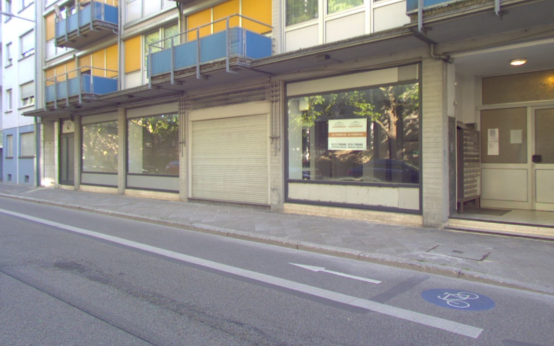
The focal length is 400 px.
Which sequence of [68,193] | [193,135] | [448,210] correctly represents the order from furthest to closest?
[68,193] → [193,135] → [448,210]

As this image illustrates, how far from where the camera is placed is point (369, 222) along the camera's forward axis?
8.88m

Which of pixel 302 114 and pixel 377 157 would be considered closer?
pixel 302 114

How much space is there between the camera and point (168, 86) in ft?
38.7

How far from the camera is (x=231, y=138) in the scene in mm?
11672

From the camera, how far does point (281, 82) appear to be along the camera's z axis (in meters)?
10.4

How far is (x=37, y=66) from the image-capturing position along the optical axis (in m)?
20.9

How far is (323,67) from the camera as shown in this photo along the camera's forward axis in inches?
374

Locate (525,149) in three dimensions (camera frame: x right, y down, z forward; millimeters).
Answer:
(5542, -522, 9149)

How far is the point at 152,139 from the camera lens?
21.0 m

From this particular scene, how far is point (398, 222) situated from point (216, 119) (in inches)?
245

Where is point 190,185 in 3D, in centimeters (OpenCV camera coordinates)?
(-281, 40, 1296)

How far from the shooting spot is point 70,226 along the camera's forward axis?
9.61 meters

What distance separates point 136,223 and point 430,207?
698 cm

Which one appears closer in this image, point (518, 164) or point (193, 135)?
point (518, 164)

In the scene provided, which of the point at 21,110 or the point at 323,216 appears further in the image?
the point at 21,110

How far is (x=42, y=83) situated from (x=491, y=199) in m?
21.2

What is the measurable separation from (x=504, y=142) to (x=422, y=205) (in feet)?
9.19

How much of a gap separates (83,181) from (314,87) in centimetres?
1283

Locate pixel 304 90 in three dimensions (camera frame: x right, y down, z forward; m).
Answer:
(0.69, -2.01, 9.99)

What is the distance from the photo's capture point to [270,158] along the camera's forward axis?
1075cm

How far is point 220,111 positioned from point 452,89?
6517mm

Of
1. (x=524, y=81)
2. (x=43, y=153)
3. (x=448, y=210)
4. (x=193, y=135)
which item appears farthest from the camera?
(x=43, y=153)
